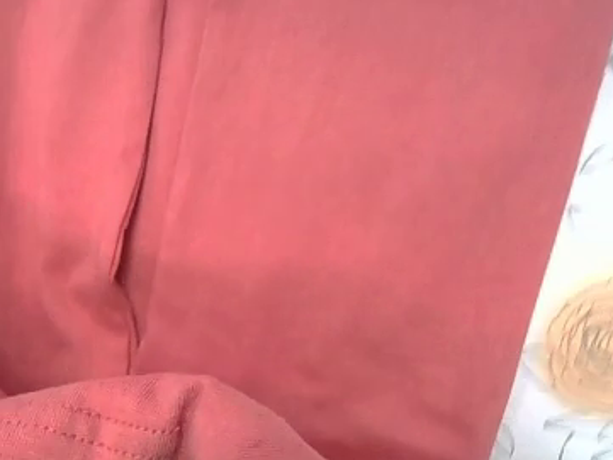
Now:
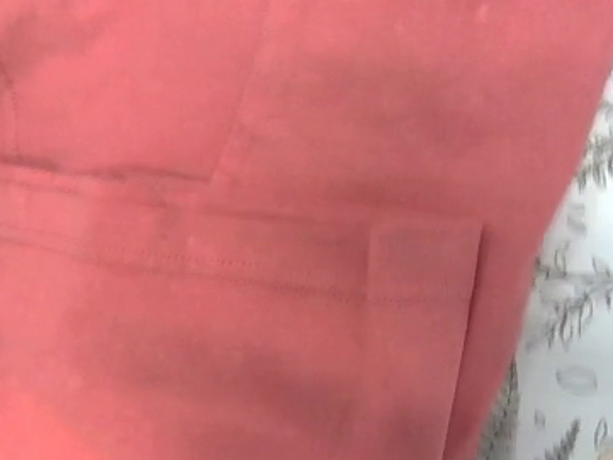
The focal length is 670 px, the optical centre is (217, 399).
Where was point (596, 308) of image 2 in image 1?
out of view
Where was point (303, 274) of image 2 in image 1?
out of view
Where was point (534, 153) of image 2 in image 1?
out of view
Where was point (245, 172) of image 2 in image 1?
out of view
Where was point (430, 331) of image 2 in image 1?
out of view
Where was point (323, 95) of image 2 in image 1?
out of view
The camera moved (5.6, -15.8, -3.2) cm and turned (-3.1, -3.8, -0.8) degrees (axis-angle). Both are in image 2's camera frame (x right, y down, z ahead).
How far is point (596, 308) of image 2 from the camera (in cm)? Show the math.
Match in image 1: out of view, so can't triangulate
Depth by eye: about 18.4 cm
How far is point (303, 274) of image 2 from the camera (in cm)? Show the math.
Match in image 1: out of view, so can't triangulate
Depth by eye: about 21.9 cm
